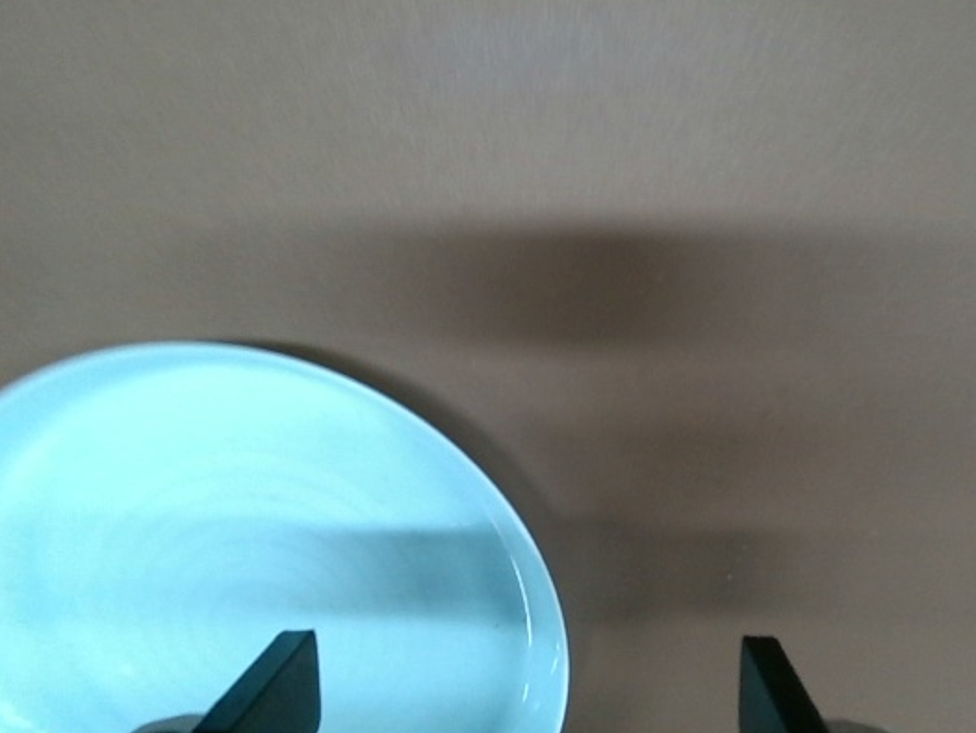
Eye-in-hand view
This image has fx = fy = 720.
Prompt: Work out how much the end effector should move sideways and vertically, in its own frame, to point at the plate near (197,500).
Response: It's 9.8cm left and 2.5cm up.

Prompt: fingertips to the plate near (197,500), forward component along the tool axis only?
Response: Looks like 4.3cm.

